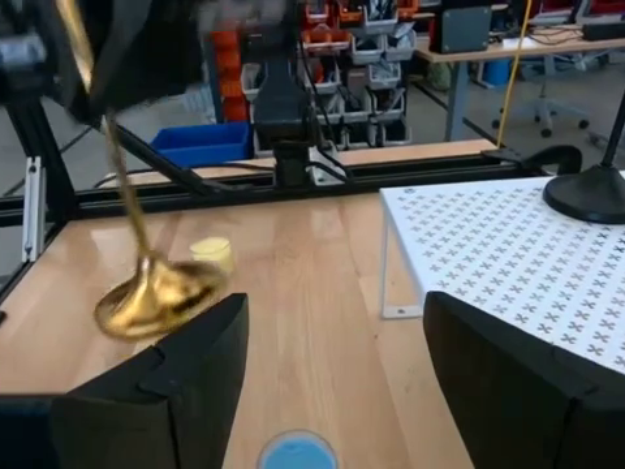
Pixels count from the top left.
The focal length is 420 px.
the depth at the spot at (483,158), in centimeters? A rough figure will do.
roughly 72 cm
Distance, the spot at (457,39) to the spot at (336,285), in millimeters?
roughly 2050 mm
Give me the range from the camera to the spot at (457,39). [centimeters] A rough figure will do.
roughly 212 cm
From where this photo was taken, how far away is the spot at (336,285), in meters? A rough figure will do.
roughly 0.48 m
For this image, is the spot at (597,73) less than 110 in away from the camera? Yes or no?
no
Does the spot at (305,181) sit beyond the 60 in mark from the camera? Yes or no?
no
